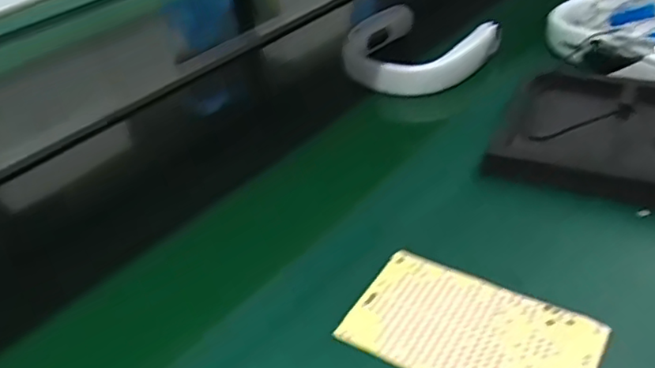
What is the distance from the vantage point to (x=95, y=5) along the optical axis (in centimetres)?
158.8

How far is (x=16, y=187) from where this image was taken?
5.796 feet

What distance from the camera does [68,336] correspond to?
547mm

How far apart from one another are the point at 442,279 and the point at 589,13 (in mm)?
584

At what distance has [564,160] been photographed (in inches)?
24.69

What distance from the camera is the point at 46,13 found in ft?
5.006

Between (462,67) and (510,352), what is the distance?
461 mm

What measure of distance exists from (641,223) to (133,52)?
148.9cm

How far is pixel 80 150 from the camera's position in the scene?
1783 mm

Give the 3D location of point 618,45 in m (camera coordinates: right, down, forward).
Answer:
(0.372, -0.177, 0.786)

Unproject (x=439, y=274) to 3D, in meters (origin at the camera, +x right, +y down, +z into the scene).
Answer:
(0.100, 0.081, 0.541)

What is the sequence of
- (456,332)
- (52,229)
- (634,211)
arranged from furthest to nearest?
(52,229) > (634,211) > (456,332)

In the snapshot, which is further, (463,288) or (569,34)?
(569,34)

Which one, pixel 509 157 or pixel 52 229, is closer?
pixel 509 157

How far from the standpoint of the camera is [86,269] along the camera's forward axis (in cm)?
188.6

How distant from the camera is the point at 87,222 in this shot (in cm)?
186.1

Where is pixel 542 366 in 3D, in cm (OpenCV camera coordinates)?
(16.3, 13.9, 46.0)

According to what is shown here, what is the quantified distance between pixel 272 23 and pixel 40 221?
92.6 cm

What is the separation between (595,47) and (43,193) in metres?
1.560

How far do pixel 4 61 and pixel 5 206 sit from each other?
1.476ft

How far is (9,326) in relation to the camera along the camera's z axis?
1.747m

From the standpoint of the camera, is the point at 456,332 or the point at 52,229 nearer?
the point at 456,332

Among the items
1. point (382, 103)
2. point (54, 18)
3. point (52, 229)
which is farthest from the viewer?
point (52, 229)
